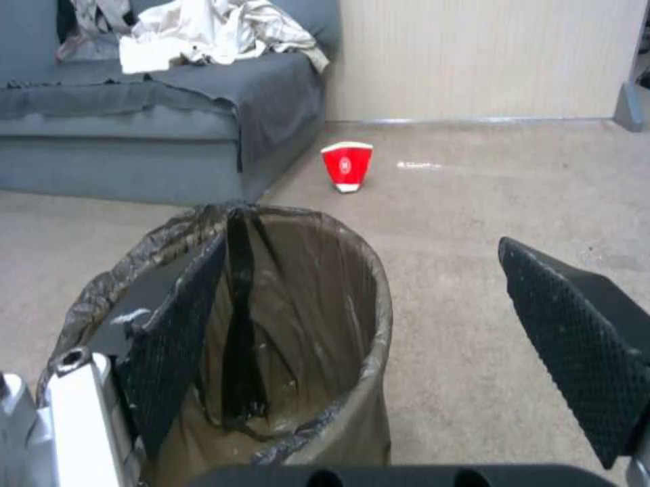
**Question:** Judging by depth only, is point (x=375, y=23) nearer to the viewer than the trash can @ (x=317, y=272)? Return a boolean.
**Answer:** false

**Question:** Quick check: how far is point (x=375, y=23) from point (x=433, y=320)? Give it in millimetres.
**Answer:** It comes to 1094 mm.

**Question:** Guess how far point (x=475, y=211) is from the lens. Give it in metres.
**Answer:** The depth is 0.860 m.

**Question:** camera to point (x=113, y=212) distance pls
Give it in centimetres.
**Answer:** 107.6 cm or so.

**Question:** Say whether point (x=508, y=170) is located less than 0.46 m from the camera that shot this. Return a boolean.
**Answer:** false

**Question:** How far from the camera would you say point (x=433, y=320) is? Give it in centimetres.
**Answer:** Point (x=433, y=320) sits about 59.9 cm away.

